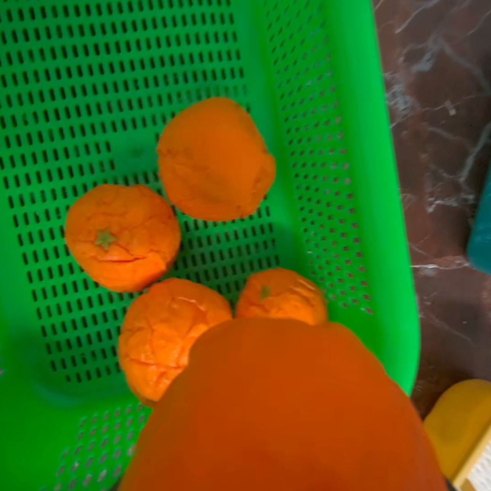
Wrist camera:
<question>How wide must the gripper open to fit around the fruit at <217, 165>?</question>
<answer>About 6.1 cm.</answer>
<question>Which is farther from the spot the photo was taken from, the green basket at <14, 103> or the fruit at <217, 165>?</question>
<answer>That would be the green basket.</answer>
